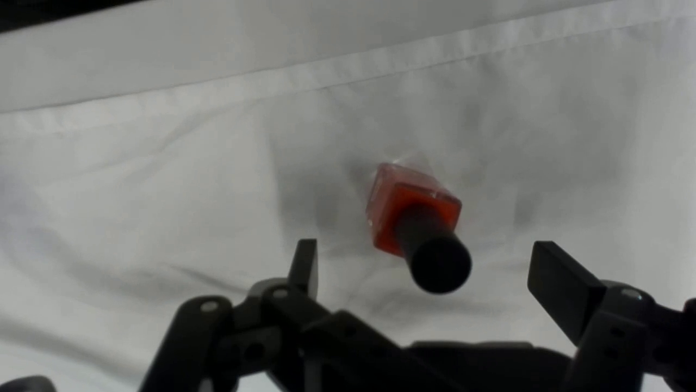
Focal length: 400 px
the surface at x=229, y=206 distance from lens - 7 in
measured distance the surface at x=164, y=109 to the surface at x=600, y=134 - 8 in
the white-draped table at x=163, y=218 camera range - 7 in
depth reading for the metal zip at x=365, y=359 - Not in frame
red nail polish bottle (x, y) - x=387, y=231
